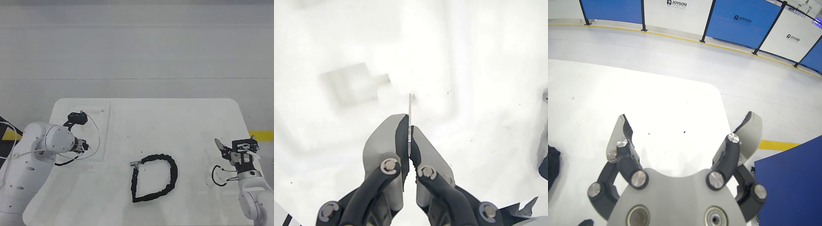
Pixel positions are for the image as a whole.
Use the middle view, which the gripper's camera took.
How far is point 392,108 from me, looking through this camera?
197 millimetres
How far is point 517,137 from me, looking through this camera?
239 millimetres
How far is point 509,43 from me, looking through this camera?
183 millimetres
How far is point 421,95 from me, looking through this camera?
195 millimetres
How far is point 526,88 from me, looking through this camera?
208 millimetres
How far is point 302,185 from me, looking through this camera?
226 millimetres
